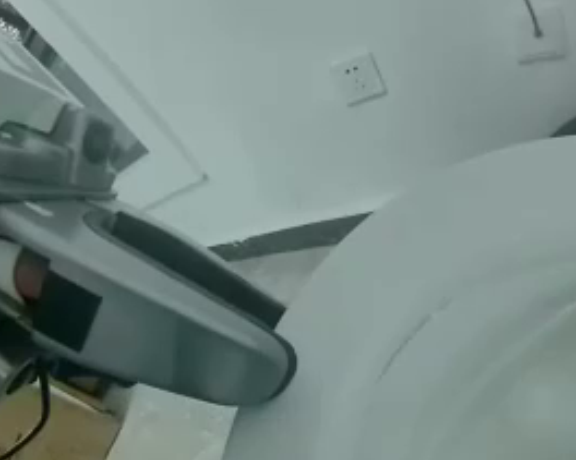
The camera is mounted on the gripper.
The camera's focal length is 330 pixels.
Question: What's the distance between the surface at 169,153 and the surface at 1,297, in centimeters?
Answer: 91.4 cm.

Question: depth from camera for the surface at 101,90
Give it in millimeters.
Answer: 818 mm.

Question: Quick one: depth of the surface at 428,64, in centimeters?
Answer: 58.0 cm.

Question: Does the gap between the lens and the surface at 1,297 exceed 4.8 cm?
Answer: Yes.

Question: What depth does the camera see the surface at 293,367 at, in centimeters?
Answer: 9.1 cm.

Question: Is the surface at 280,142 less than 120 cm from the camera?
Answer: Yes.

